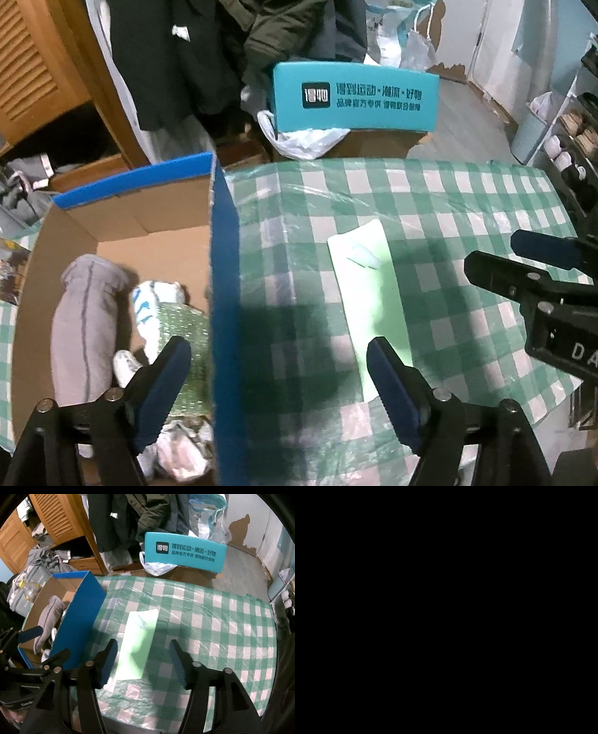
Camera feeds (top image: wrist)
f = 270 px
Tell me the distance from the viewpoint to point (193, 458). I need it in inches. Tell me briefly.

Roughly 6.4 inches from the viewpoint.

Determine whether the rolled grey cloth seen at (82, 322) is located at a distance greater than 4 inches from the camera.

yes

Which has the larger depth value, point (260, 447) or point (160, 182)? Answer in a sentence.

That's point (160, 182).

Which is nearer in depth, point (182, 232) or point (442, 76)? Answer in a sentence.

That's point (182, 232).

